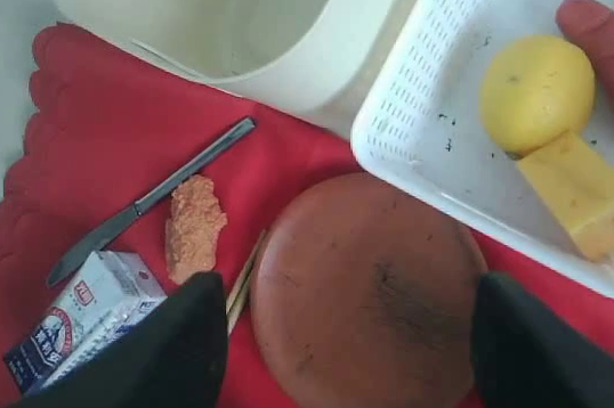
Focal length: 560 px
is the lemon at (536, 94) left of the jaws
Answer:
no
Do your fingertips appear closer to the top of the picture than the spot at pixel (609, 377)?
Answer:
yes
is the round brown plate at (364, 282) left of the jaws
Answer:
no
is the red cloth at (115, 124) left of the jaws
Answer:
yes
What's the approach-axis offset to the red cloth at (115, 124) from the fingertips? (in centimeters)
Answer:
about 31.3 centimeters
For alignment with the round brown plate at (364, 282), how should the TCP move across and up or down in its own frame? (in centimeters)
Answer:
1.1 centimeters to the right and 11.7 centimeters down
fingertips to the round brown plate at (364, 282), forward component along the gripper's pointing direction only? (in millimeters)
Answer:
about 191 millimeters
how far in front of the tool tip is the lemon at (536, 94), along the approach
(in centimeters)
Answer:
about 16.7 centimeters
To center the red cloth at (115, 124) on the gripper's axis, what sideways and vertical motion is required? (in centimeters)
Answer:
17.4 centimeters to the left and 5.4 centimeters down
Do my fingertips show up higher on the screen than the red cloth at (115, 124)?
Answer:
no
